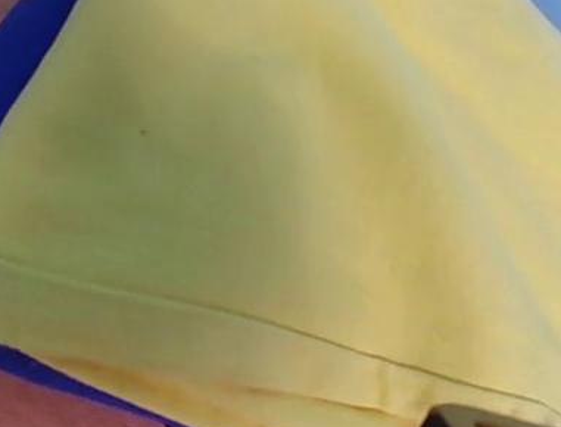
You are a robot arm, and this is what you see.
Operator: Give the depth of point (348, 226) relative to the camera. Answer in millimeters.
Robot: Approximately 187mm
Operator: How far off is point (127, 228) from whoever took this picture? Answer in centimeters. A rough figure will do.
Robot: Approximately 16cm
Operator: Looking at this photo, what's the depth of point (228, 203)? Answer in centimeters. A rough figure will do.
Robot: Approximately 17cm
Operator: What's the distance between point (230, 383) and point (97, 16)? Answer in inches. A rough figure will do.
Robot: Approximately 4in
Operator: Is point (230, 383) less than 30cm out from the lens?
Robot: Yes
